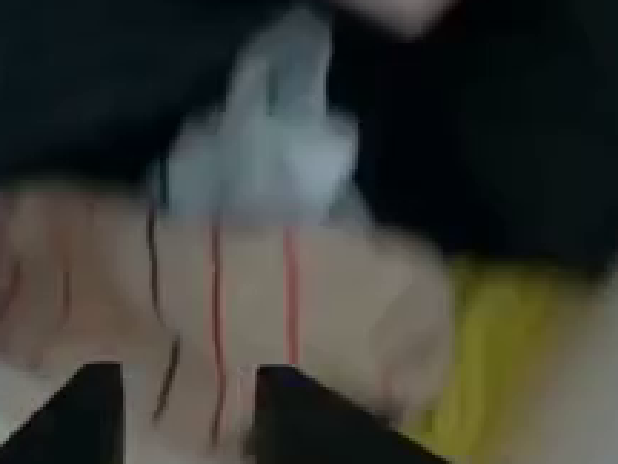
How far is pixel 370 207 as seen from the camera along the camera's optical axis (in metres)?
0.269

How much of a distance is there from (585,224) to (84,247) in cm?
13.1

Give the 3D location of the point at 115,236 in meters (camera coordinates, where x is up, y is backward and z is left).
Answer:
(-0.001, -0.233, 0.049)

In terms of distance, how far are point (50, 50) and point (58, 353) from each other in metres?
0.079

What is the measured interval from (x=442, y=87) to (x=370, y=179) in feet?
0.106

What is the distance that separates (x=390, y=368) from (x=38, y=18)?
133 millimetres

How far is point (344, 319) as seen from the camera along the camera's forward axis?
0.257 metres

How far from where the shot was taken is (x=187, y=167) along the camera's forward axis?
23.6cm

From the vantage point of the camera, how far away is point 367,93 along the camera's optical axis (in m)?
0.268

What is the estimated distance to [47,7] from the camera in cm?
20.6

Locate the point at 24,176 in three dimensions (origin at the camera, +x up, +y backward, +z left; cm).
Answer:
(1.3, -20.8, 6.6)

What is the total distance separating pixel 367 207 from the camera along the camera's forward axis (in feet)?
0.878

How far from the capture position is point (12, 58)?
19.9 centimetres

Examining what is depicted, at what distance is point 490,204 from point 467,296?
2.6cm

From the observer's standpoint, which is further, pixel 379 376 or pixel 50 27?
pixel 379 376

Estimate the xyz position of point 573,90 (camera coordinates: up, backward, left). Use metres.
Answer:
(0.036, -0.255, -0.065)

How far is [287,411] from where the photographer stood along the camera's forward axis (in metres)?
0.093

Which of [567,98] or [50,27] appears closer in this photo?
[50,27]

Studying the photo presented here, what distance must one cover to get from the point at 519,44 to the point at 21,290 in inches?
5.76

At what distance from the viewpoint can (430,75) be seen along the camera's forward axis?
0.900ft
